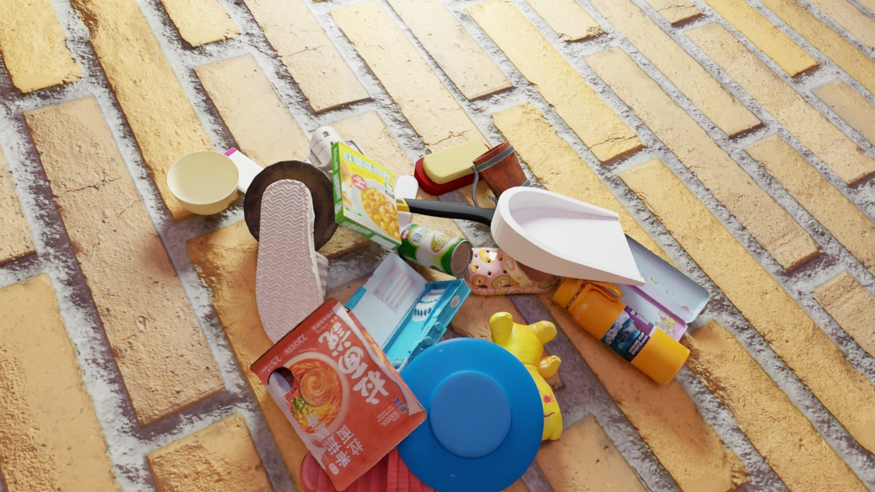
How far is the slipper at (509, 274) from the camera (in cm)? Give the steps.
Edges: (467, 278), (559, 278)
True span across the view ≈ 16.3 cm
Span in the image = 559 - 467 = 92 px
Focal length ≈ 630 px
Depth = focal length * true span / span in the image = 630 * 16.3 / 92 = 111.6 cm
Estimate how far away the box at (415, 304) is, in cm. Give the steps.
Edges: (465, 280), (392, 364)
True span across the view ≈ 17.9 cm
Span in the image = sqrt((465 - 392)^2 + (364 - 280)^2) = 111 px
Depth = focal length * true span / span in the image = 630 * 17.9 / 111 = 101.6 cm
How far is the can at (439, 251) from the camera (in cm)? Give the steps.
Edges: (401, 239), (471, 260)
True span across the view ≈ 12.7 cm
Span in the image = sqrt((471 - 401)^2 + (260 - 239)^2) = 73 px
Depth = focal length * true span / span in the image = 630 * 12.7 / 73 = 109.6 cm
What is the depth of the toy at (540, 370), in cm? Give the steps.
Edges: (528, 324), (545, 441)
True span across the view ≈ 18.5 cm
Span in the image = sqrt((545 - 528)^2 + (441 - 324)^2) = 118 px
Depth = focal length * true span / span in the image = 630 * 18.5 / 118 = 98.8 cm
